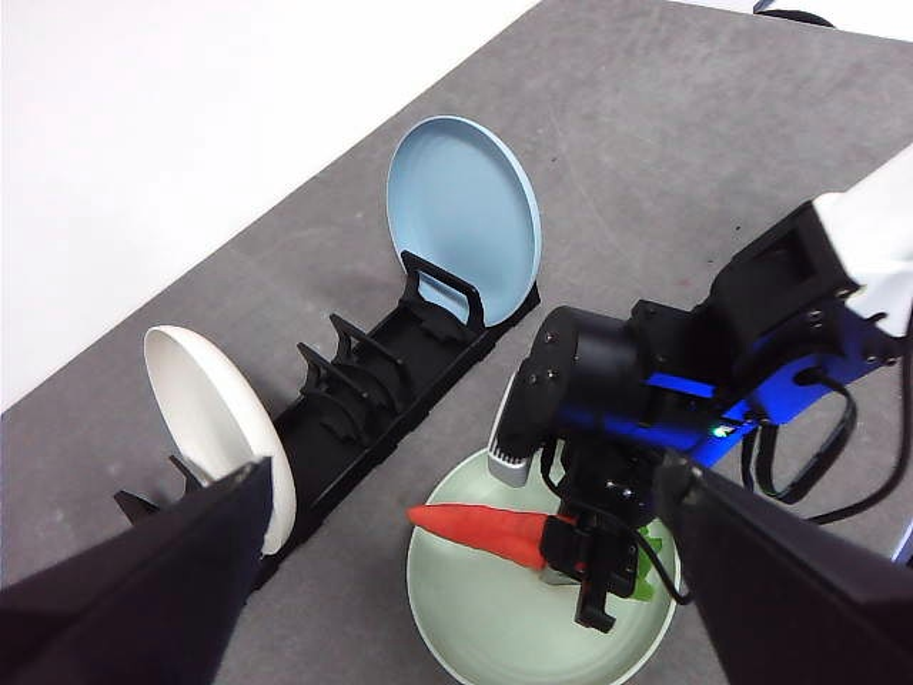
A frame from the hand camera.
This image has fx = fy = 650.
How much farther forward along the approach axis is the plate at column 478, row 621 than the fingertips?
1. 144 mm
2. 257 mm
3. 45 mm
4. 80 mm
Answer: 2. 257 mm
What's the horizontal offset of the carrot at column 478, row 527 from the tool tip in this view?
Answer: 7 mm to the right.
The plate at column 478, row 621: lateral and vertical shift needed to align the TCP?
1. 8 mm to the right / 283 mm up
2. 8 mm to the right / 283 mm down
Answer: 2. 8 mm to the right / 283 mm down
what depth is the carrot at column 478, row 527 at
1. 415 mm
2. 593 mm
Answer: 1. 415 mm
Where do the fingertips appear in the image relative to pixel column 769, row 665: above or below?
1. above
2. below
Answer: 1. above
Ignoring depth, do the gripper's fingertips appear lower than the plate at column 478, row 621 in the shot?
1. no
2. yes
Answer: 1. no
